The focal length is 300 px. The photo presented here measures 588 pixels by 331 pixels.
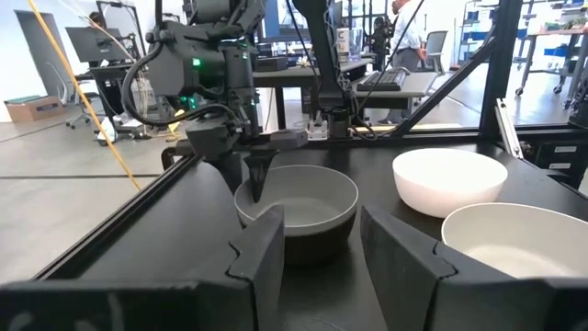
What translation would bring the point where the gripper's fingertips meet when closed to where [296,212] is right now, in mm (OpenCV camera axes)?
(-10, 47, 334)

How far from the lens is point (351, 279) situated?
1.115 ft

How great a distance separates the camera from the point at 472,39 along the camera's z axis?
4.31 metres

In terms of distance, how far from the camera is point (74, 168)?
343.0cm

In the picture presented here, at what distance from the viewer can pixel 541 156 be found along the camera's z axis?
0.72 metres

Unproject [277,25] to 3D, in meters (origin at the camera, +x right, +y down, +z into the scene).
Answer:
(-0.082, -0.601, 1.245)

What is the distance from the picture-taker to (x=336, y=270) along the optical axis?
35.5 centimetres

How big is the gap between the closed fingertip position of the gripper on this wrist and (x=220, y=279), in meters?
0.06

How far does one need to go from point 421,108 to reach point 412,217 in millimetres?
389

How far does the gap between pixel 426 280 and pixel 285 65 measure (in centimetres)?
138.3

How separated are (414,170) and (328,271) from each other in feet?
0.83

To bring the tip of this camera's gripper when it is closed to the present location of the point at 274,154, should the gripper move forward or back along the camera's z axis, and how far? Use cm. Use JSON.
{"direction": "forward", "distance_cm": 27.6}

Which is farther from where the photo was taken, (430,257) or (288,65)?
(288,65)

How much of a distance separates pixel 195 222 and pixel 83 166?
3.82 m

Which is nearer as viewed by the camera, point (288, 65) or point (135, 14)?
point (288, 65)

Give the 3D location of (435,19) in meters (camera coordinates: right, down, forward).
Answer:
(2.000, -2.127, 4.220)

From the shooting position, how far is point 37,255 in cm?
196.1

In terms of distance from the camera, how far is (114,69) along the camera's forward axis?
426.9 centimetres

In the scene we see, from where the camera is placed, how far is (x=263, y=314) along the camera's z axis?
0.07m

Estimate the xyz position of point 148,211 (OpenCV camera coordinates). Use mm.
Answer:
(-260, 77, 519)

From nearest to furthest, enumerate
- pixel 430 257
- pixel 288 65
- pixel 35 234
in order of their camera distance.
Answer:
1. pixel 430 257
2. pixel 288 65
3. pixel 35 234

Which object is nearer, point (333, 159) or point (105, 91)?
point (333, 159)

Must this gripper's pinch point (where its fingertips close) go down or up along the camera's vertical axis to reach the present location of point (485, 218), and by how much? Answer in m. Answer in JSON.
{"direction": "down", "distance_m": 0.040}

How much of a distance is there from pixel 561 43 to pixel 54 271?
5515 mm

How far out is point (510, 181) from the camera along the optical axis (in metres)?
0.52

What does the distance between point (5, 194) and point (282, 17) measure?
3395 mm

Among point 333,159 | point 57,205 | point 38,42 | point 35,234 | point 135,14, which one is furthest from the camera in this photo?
point 38,42
